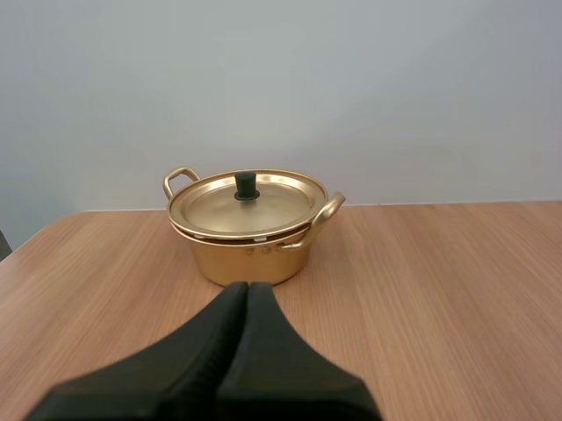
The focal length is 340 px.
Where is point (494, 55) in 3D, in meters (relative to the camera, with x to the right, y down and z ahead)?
(0.249, -0.186, 0.406)

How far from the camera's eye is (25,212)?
0.520 m

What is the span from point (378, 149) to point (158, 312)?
13.23 inches

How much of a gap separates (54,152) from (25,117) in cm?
5.4

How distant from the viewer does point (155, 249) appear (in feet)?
1.378

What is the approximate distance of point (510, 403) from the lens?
9.17 inches

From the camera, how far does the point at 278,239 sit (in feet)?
0.992

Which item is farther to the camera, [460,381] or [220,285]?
[220,285]

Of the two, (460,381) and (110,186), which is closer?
(460,381)

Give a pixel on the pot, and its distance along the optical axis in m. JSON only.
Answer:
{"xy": [250, 228], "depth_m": 0.308}

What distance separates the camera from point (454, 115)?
44.0cm

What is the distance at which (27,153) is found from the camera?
47.7cm

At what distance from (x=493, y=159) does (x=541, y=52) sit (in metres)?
0.136

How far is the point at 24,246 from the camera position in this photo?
0.437 m

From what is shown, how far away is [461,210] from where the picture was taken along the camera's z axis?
477 millimetres

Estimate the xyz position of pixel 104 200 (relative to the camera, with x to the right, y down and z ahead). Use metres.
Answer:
(-0.275, -0.014, 0.509)

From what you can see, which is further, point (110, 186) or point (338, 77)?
point (110, 186)

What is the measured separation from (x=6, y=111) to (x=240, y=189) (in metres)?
0.353
